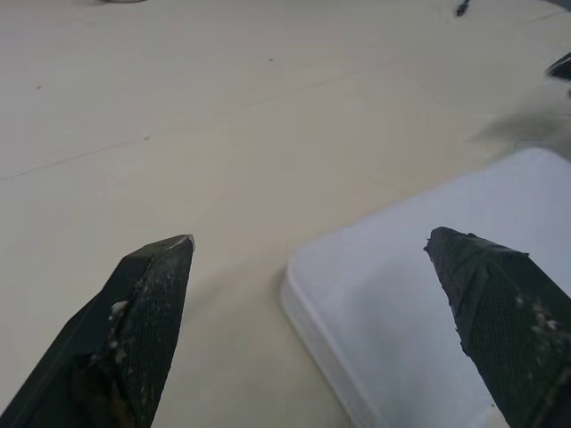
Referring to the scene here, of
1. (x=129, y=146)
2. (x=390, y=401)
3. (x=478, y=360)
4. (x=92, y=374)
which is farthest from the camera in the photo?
(x=129, y=146)

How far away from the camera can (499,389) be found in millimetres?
71

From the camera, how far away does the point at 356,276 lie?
17.1 cm

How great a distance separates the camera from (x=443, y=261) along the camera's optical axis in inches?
3.70

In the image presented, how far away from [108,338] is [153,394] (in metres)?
0.02

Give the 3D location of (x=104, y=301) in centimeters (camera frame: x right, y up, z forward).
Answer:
(-3.3, -1.6, 6.5)

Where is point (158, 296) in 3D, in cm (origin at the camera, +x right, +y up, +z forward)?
(-2.7, -1.7, 7.4)

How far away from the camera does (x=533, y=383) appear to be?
0.06m

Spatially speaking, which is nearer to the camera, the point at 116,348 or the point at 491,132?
the point at 116,348

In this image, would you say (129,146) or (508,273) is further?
(129,146)

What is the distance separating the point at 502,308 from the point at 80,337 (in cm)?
7.8

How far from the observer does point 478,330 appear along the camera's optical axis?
77 millimetres

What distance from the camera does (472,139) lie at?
30.0cm

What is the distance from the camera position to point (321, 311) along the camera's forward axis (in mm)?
161

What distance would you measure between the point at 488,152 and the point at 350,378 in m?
0.23

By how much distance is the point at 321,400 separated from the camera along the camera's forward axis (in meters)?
0.15

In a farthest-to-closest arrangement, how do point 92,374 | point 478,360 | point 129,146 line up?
point 129,146, point 478,360, point 92,374

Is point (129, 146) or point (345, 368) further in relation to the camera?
point (129, 146)

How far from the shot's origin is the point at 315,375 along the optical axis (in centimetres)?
15.5

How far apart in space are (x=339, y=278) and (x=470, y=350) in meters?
0.09

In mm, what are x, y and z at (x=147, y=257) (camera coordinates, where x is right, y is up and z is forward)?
(-30, -9, 77)

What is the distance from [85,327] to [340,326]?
0.12 metres
